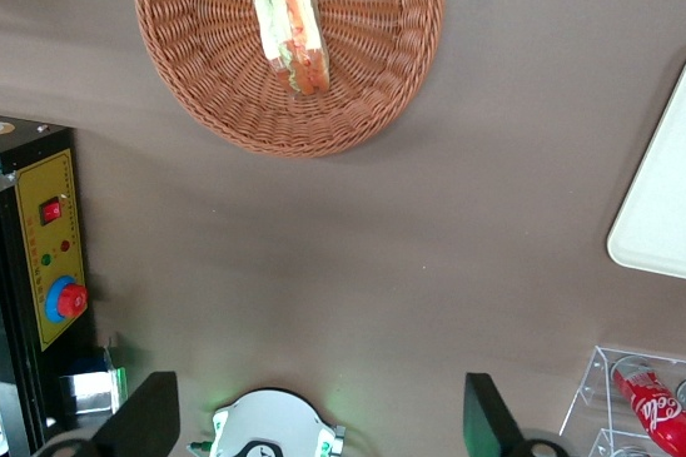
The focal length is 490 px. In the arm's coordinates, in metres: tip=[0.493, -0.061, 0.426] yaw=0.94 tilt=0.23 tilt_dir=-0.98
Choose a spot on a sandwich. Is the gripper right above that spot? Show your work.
Sandwich: pixel (291, 11)
Where the gripper would land: (378, 130)
Offset right in the image ≈ -0.073 m
Offset up in the image ≈ 0.124 m
Image right, in the arm's axes = (cos(yaw), sin(yaw)) = (cos(0.94), sin(0.94)) = (0.590, 0.808)
Image up, in the arm's axes = (-sin(yaw), cos(yaw)) = (-0.808, 0.590)
Move = offset right · image right + offset up · image up = -0.073 · (0.590, 0.808) + 0.124 · (-0.808, 0.590) = (-0.143, 0.014) m
Target = tip + move = (0.493, -0.061) + (-0.143, 0.014) = (0.350, -0.047) m
Length of the move = √((-0.143)² + 0.014²) = 0.144 m
Lined up (within 0.02 m)? 0.144 ≥ 0.02, so no
